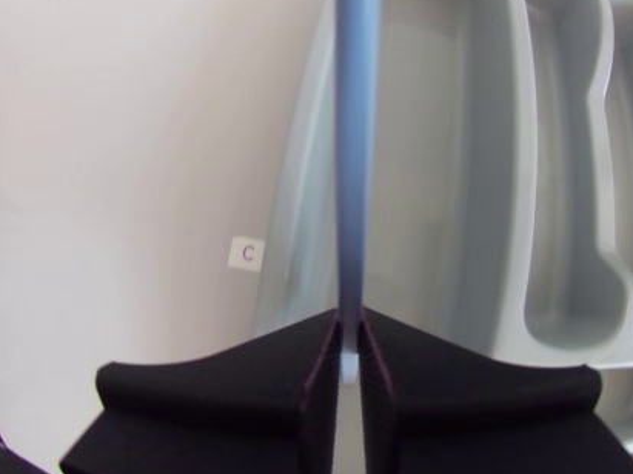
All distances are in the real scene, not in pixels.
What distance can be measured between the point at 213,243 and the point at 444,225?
0.114 meters

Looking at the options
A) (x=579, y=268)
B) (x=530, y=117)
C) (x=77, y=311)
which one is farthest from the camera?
(x=77, y=311)

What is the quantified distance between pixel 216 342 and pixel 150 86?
0.516 ft

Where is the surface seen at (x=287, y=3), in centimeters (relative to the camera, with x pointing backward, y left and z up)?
(-19.0, 2.3, 15.0)

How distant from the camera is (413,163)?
0.551 feet

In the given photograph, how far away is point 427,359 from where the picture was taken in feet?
0.197

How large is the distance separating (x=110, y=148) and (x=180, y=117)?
52mm

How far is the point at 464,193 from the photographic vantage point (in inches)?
6.38

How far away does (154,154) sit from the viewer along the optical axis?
0.594 feet

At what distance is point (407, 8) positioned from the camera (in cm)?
18.0

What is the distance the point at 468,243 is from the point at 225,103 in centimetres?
14.8

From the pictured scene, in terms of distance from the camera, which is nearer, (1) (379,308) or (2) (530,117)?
(2) (530,117)

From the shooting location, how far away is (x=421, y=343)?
0.067 metres

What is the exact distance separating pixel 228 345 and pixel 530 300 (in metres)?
0.153

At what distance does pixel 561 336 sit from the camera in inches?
4.85

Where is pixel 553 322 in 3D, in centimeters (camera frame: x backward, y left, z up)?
(-14.7, -12.0, -4.6)

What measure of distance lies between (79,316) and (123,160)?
0.317 feet

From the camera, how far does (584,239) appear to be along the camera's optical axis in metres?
0.142

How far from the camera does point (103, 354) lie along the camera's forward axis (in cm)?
16.8

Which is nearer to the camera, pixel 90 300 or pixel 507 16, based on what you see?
pixel 507 16

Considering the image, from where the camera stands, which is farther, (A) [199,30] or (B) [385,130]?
(A) [199,30]

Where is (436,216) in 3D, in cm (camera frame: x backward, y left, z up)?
(-16.3, -5.8, 1.0)

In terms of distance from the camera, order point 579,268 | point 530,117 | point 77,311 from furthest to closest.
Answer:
point 77,311, point 579,268, point 530,117
